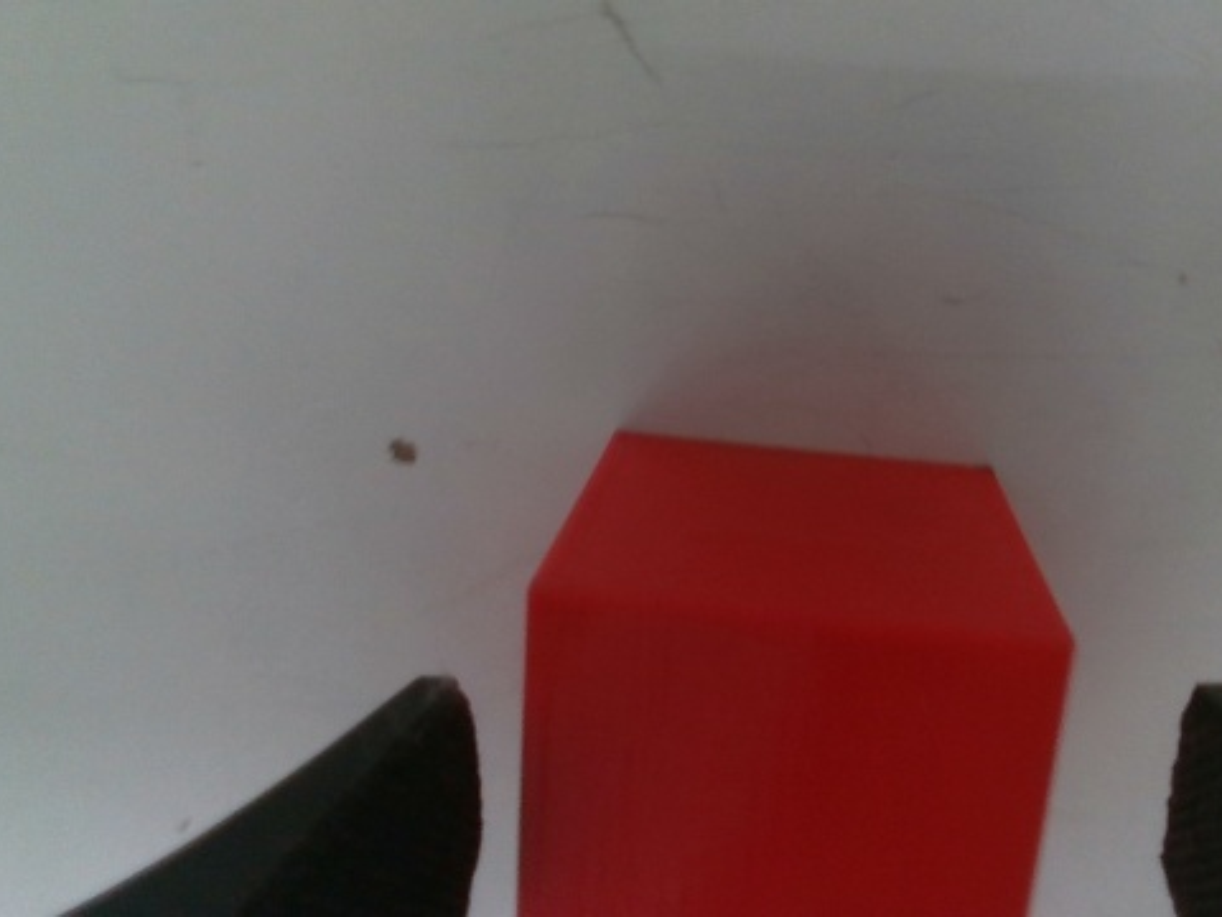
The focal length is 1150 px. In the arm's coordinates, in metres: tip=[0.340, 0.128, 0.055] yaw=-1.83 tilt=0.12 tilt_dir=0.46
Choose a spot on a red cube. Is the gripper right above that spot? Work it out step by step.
Red cube: at (803, 640)
Spot straight below the gripper: (825, 764)
Gap right in the picture ≈ -0.003 m
Gap up in the picture ≈ 0.018 m
Picture right, in the arm's axes = (cos(yaw), sin(yaw)) = (cos(-1.83), sin(-1.83)) = (-0.256, -0.967)
Picture up, in the arm's axes = (-sin(yaw), cos(yaw)) = (0.967, -0.256)
Move = gap right × picture right + gap up × picture up = -0.003 × (-0.256, -0.967) + 0.018 × (0.967, -0.256) = (0.018, -0.002) m
Goal = tip + move = (0.340, 0.128) + (0.018, -0.002) = (0.358, 0.126) m
Length of the move = √(0.018² + (-0.002)²) = 0.018 m
Lined up (within 0.02 m)? 0.018 < 0.02, so yes
